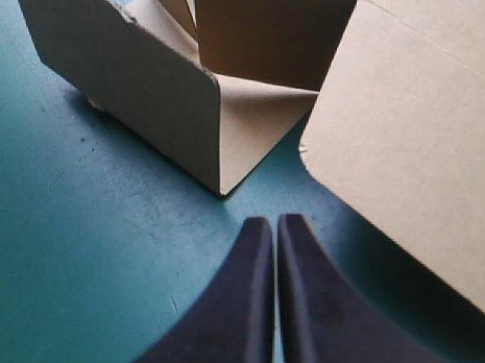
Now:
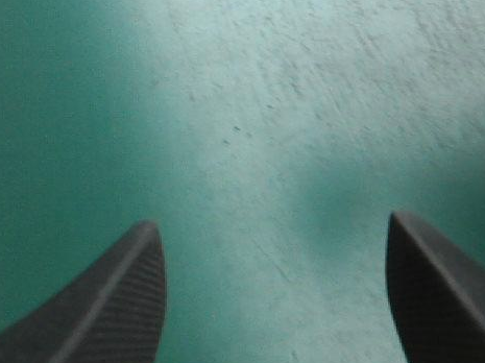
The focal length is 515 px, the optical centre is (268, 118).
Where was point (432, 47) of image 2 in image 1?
hidden
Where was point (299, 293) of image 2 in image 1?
[181, 260]
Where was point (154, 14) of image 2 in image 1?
out of view
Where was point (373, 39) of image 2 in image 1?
hidden
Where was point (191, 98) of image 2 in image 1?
[44, 115]
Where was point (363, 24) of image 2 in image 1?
hidden
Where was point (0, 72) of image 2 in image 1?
out of view
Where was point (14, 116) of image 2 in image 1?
out of view
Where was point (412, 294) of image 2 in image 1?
on the gripper
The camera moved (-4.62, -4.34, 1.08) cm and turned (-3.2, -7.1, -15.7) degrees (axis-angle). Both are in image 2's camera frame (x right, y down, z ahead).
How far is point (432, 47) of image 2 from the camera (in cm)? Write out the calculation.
Same point in image 1: hidden, so can't triangulate
Depth by eye ≈ 36.9 cm
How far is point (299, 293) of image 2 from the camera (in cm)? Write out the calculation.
Same point in image 1: (181, 260)
Lens distortion: small
Without the rotation = (181, 260) rotated by (3.2, 7.1, 15.7) degrees = (215, 208)
Disparity in y = 208 - 293 = -85 px
Pixels from centre = 208 - 118 = 90 px
Depth = (focal length * move down - pixels from centre * move ahead) / disparity = (515 * (-4.34) - 90 * 1.08) / (-85) = (-2235.1 - 97.2) / (-85) = -2332.3 / (-85) = 27.4 cm
